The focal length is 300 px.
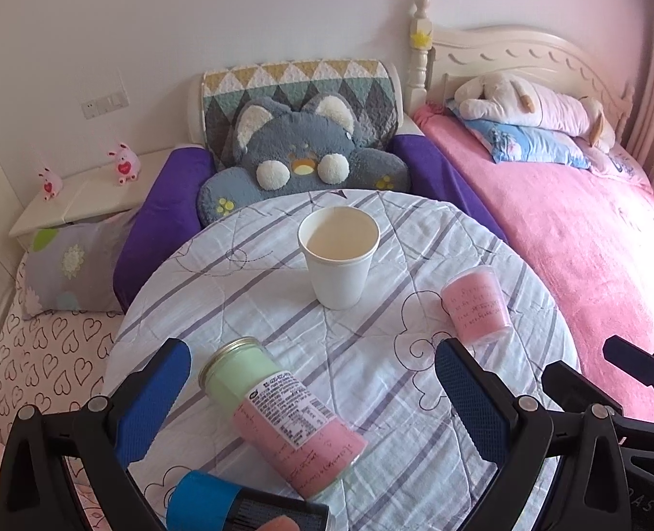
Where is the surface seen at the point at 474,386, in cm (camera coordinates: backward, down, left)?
(-8.1, 3.9, -4.8)

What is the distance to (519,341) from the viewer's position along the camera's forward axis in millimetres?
280

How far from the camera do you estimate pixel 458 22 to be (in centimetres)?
80.5

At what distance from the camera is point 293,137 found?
806 millimetres

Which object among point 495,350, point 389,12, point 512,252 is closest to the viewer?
point 495,350

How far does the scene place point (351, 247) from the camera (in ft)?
0.948

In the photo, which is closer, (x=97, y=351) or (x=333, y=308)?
(x=333, y=308)

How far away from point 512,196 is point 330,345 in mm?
729

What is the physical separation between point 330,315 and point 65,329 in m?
1.001

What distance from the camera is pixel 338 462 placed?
0.163 m

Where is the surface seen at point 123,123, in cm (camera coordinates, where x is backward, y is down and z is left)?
(-95.5, -61.5, 87.8)

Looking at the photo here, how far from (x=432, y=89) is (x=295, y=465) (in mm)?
1286

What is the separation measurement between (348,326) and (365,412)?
0.302ft

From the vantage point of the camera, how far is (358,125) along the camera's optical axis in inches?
34.06

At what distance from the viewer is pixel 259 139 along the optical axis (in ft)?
2.671

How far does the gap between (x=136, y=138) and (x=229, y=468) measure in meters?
1.334

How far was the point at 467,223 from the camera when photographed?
1.336 ft

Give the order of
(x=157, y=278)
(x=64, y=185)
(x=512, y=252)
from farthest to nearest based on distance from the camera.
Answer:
(x=64, y=185), (x=512, y=252), (x=157, y=278)

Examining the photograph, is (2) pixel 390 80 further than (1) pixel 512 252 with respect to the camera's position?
Yes

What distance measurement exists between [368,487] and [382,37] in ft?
4.156

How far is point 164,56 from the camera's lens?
802 mm

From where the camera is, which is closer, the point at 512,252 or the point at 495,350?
the point at 495,350

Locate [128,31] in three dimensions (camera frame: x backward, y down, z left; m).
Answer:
(-0.671, -0.907, 0.756)
